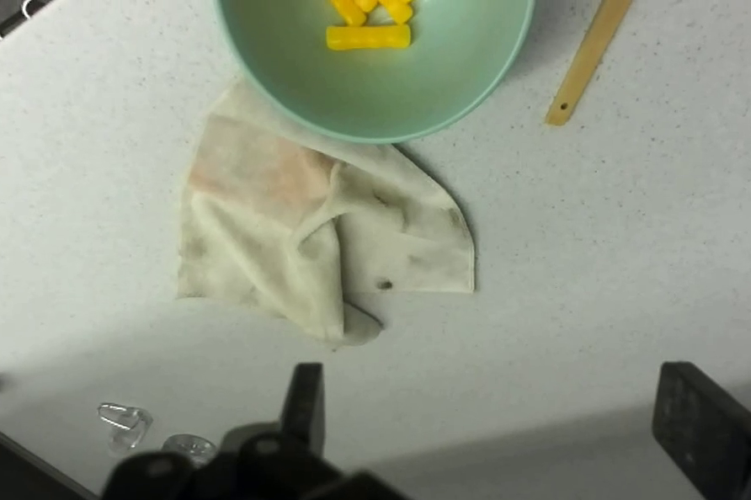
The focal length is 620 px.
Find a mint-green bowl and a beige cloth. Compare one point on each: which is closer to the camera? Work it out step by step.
Mint-green bowl: pixel (382, 95), depth ~ 40.1 cm
Beige cloth: pixel (322, 221), depth ~ 49.3 cm
Compare the depths: 40.1 < 49.3
Closer to the camera: mint-green bowl
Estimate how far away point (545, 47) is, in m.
0.419
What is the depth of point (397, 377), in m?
0.675
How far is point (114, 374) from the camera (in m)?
0.730
